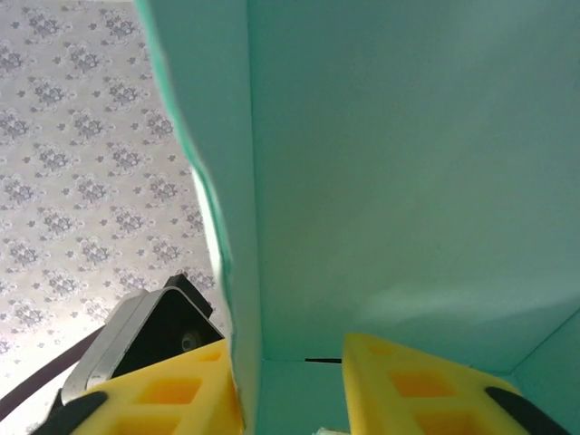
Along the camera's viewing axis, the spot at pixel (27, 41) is 61.4 centimeters out.
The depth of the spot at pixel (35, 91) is 62.3 centimeters.
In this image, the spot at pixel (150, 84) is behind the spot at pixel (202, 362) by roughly 55.9 centimeters.
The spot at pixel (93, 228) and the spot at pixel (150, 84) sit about 28.4 centimeters from each other.
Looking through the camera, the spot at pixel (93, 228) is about 65.1 centimeters away.
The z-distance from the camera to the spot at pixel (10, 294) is 65.3 centimeters.
